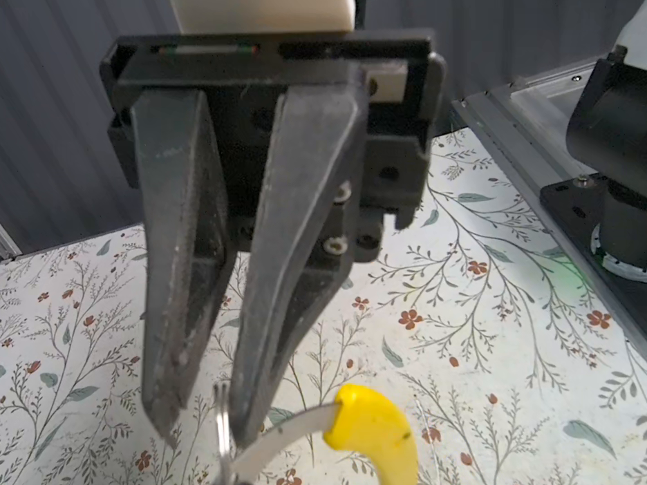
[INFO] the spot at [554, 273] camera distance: 429 millimeters
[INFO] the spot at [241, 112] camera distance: 128 millimeters
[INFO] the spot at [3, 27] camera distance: 512 millimeters
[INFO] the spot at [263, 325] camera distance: 102 millimeters
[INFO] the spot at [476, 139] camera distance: 592 millimeters
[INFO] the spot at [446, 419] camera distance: 352 millimeters
